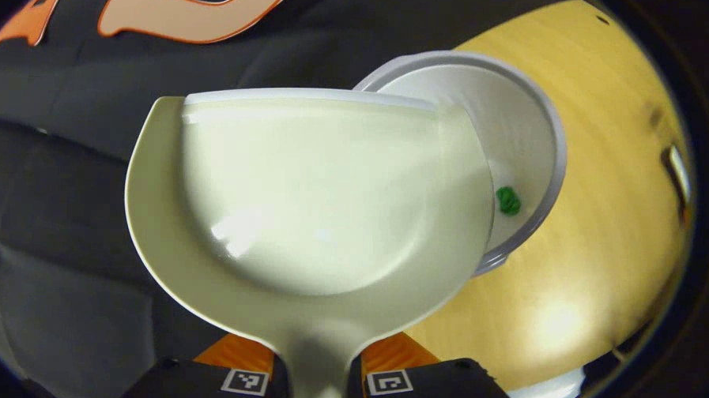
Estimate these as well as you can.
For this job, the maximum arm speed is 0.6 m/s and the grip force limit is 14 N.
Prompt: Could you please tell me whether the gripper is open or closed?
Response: Closed around a handle.

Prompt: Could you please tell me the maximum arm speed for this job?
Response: The maximum arm speed is 0.6 m/s.

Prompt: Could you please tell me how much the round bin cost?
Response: I can't tell from a photo.

Prompt: Say which is nearer to the lens: the spot at pixel (386, 244) or the spot at pixel (311, 354).
Response: the spot at pixel (311, 354)

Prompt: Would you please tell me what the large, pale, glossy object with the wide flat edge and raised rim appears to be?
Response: It appears to be a dustpan.

